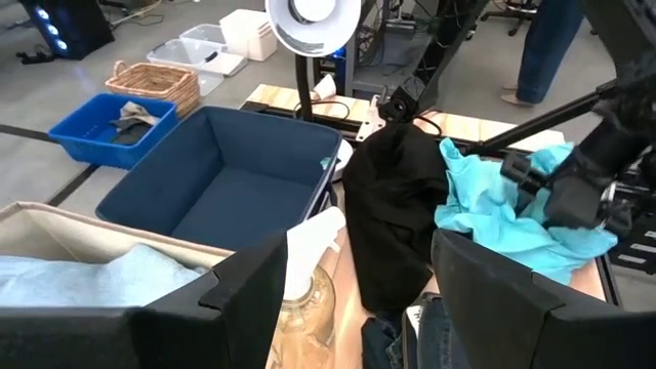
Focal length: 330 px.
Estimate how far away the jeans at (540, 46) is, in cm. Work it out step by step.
Actual span: about 25.1 cm
Edges: (525, 39), (563, 57)
Apparent span = sqrt((563 - 525)^2 + (57 - 39)^2) = 42 px
Depth = focal length * actual span / apparent span = 330 * 25.1 / 42 = 197.2 cm
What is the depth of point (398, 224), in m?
0.52
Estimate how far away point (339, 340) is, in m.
0.47
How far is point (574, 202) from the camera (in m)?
0.43
